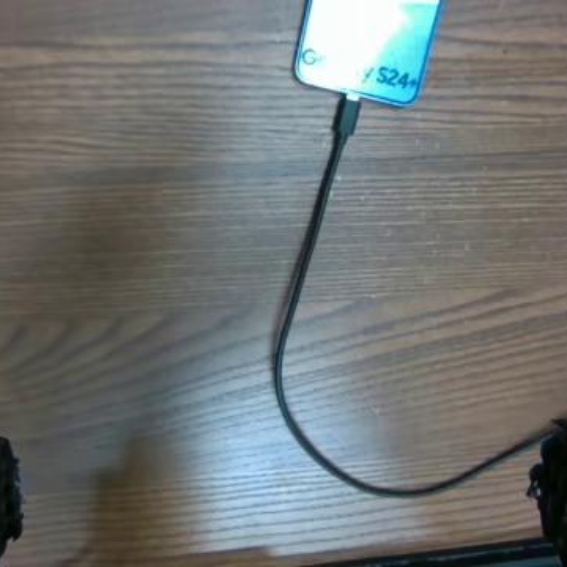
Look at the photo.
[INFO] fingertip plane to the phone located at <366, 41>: 254 mm
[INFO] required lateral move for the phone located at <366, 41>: right
